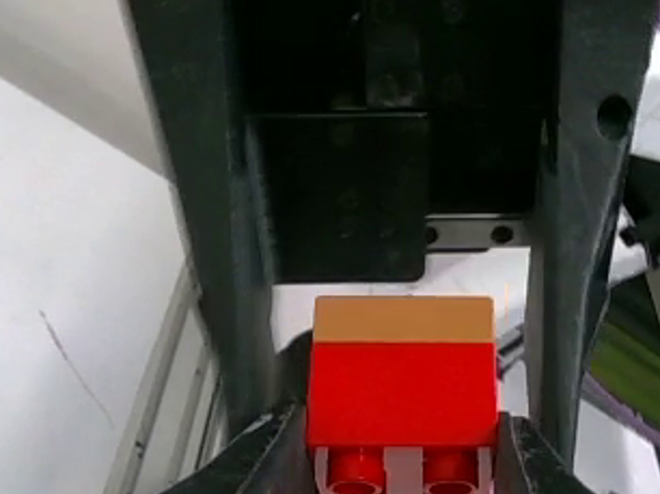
Depth reading at the red lego near 404,423? (Unit: centimeters) Reply in plain English.
The depth is 13.7 cm.
quick q: the spot at pixel 24,410 under 26 cm from the cam? Write 1 for yes and 0 for no.
0
From where the camera sits, does the spot at pixel 98,467 lie nearer than the spot at pixel 132,229? Write 1 for yes and 0 for no.
1
